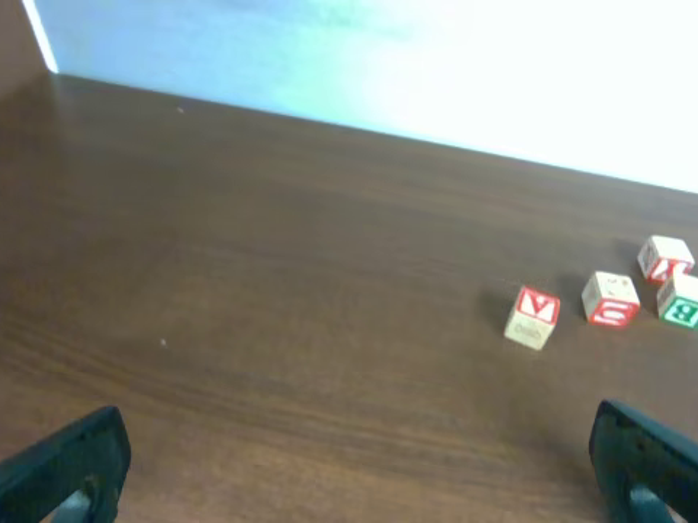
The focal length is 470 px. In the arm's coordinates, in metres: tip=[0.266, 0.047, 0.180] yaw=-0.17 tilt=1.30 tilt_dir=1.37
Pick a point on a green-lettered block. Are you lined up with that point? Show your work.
Green-lettered block: at (687, 295)
Where the gripper would land if it went straight down: below the picture
Gap right in the picture ≈ 0.283 m
Gap up in the picture ≈ 0.222 m
Picture right, in the arm's axes = (cos(yaw), sin(yaw)) = (cos(-0.17), sin(-0.17)) = (0.986, -0.169)
Picture up, in the arm's axes = (-sin(yaw), cos(yaw)) = (0.169, 0.986)
Move = gap right × picture right + gap up × picture up = 0.283 × (0.986, -0.169) + 0.222 × (0.169, 0.986) = (0.317, 0.171) m
Goal = tip + move = (0.266, 0.047) + (0.317, 0.171) = (0.583, 0.218) m
Length of the move = √(0.317² + 0.171²) = 0.360 m
Lined up (within 0.02 m)? 0.360 ≥ 0.02, so no
